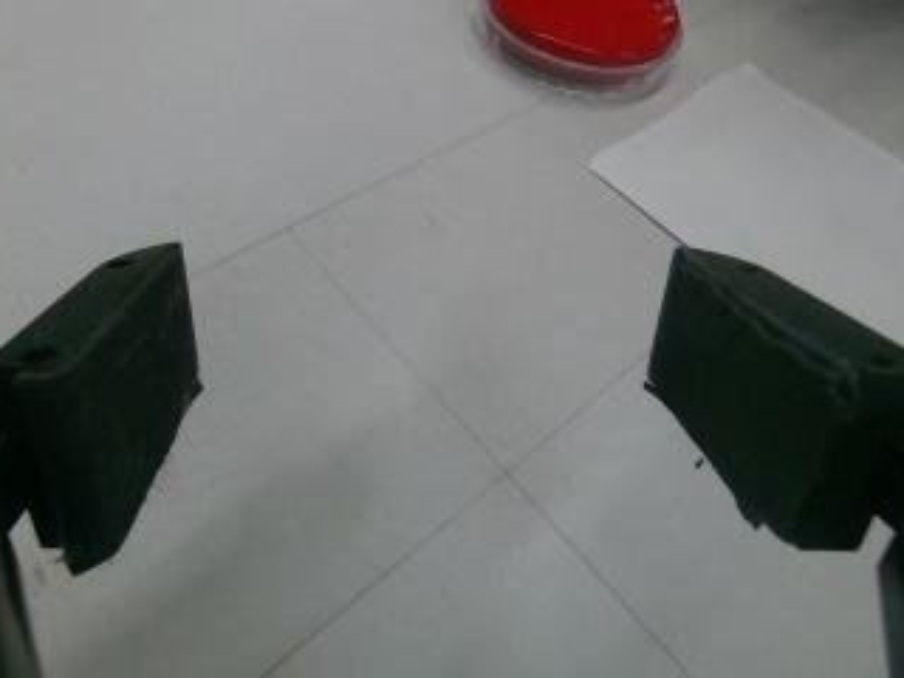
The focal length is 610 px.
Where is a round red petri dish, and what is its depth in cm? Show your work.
Pixel: (589, 43)
Edge pixels: (490, 45), (676, 45)
Apparent span = 676 - 490 = 186 px
Real span ≈ 6.9 cm
Distance = focal length × real span / apparent span = 610 × 6.9 / 186 = 22.6 cm
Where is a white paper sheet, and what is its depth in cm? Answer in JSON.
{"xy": [764, 185], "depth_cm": 21.0}
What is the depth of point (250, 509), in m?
0.133
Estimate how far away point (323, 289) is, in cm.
16.6
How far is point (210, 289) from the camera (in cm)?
16.2
